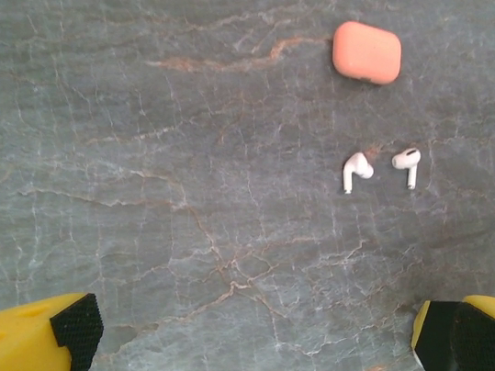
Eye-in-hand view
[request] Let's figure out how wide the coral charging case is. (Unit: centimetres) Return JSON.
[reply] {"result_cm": 5.8}
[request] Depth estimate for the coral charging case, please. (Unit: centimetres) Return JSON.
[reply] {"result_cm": 28.7}
